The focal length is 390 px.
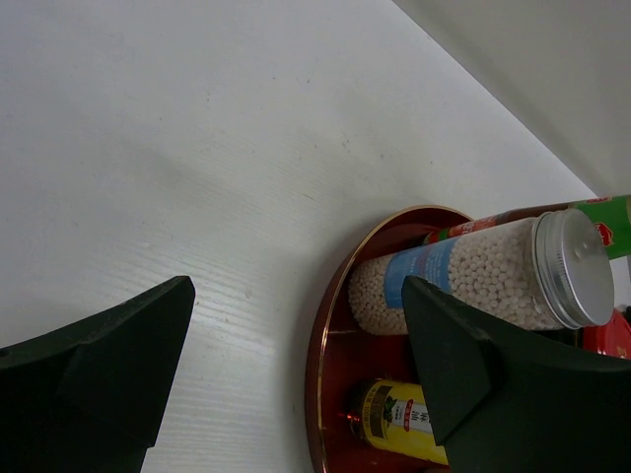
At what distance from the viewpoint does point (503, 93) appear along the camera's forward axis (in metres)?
0.53

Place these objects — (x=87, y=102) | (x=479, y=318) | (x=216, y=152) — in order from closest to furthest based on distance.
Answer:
(x=479, y=318), (x=87, y=102), (x=216, y=152)

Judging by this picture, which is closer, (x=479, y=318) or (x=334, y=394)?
(x=479, y=318)

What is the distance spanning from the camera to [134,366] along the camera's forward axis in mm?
101

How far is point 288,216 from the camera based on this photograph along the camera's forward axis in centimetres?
27.5

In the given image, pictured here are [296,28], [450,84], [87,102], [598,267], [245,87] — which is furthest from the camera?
[450,84]

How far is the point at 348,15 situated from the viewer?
1.192ft

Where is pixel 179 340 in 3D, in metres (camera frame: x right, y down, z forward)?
(-0.046, 0.035, 0.136)

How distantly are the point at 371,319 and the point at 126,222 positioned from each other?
16.9 centimetres

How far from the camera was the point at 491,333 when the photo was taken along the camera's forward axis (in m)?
0.09

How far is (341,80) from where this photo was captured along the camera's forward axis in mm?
338

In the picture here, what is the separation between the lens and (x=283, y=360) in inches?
9.78

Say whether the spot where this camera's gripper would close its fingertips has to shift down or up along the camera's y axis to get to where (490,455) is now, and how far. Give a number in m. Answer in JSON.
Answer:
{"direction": "down", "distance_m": 0.028}

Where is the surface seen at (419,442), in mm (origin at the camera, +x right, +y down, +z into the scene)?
(63, 114, 216)

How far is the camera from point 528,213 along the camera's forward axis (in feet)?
0.85

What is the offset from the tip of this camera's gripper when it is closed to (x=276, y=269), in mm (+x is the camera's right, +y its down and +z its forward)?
(-17, 2, 110)

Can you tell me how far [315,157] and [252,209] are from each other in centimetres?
7.5

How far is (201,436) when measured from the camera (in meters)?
0.21

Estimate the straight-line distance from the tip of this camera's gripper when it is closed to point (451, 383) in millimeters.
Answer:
69

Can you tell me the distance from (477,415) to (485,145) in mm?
453

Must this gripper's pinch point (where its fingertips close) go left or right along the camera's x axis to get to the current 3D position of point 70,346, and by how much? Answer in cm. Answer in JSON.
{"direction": "left", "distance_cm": 4.5}

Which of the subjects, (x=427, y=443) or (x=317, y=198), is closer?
(x=427, y=443)

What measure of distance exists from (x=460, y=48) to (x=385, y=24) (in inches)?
5.73

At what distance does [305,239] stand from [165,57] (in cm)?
15.1

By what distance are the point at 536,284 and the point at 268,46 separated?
0.25m

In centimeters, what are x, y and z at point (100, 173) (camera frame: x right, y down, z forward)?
(-11.3, -3.7, 20.8)

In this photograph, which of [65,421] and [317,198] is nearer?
[65,421]
